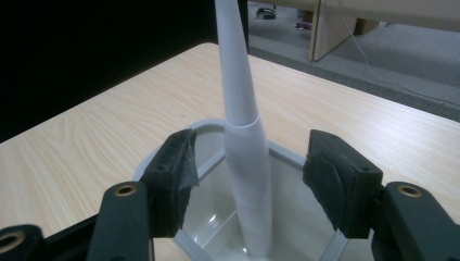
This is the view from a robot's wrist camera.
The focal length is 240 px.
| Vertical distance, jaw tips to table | 0.142 m |
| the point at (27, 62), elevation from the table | 0.043 m |
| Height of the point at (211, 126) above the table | 0.110 m |
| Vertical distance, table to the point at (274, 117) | 0.000 m |
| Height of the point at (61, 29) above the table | 0.075 m |
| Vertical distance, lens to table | 0.224 m |
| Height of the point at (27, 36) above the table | 0.082 m |
